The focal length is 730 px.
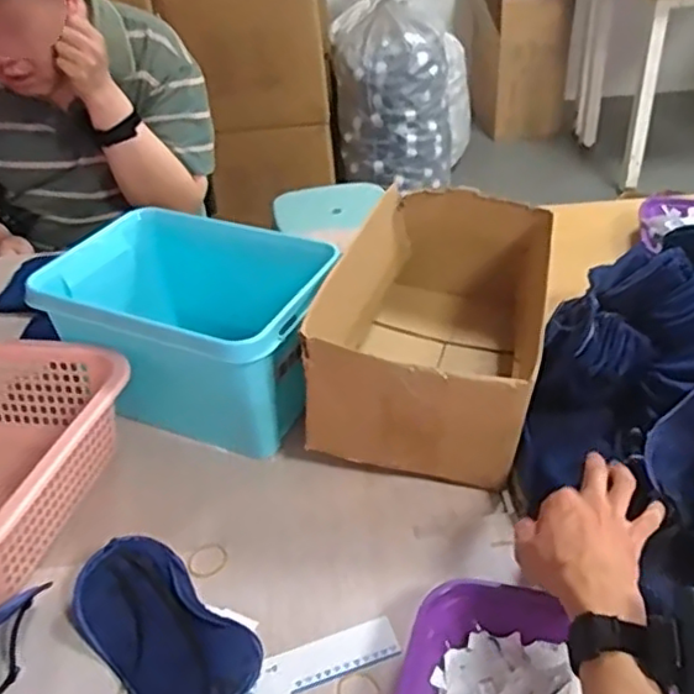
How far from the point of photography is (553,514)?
0.52m

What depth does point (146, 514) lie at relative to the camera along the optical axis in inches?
28.92

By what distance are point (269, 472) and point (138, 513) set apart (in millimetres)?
133

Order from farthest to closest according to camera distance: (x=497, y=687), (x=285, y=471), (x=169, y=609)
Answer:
(x=285, y=471) > (x=169, y=609) > (x=497, y=687)

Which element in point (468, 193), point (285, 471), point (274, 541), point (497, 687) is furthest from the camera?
point (468, 193)

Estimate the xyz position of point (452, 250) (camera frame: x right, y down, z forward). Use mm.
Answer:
(134, -120, 905)

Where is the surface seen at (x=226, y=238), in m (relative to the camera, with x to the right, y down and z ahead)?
(-0.130, -0.118, 0.826)

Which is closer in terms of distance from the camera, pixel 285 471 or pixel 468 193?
pixel 285 471

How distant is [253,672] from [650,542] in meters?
0.32

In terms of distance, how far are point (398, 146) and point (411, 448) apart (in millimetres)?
2113

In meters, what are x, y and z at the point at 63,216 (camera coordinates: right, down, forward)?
(-0.492, -0.226, 1.342)

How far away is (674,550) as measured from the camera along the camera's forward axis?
21.28 inches

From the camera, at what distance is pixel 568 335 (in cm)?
70.5

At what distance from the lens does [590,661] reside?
40.5cm

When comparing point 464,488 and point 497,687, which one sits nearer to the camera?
point 497,687

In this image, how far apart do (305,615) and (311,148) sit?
205.3 centimetres

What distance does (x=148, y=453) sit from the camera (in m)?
0.76

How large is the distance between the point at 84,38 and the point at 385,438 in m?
0.78

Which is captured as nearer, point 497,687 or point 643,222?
point 497,687

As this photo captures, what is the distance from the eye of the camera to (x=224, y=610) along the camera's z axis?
0.59 metres

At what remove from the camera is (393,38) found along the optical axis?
8.030 feet

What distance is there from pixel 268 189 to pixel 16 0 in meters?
1.37

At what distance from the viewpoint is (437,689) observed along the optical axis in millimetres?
504
